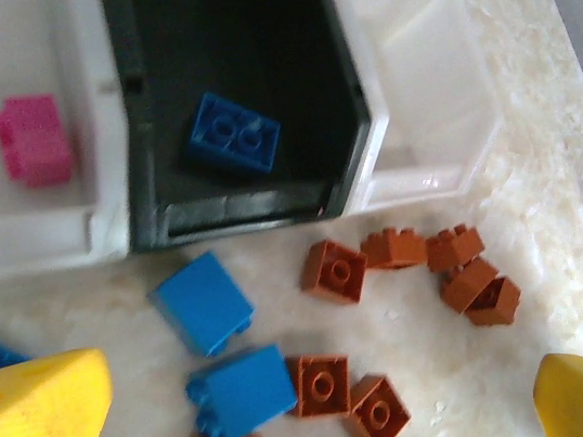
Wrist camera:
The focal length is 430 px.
In image terms, the vertical direction the white tray seen at <72, 21> must move to reach the pink brick seen at <31, 139> is down.
To be horizontally centred in the photo, the pink brick seen at <31, 139> would need to move right.
With the camera unmoved, the horizontal direction the white tray seen at <72, 21> must move in to be centred is right.
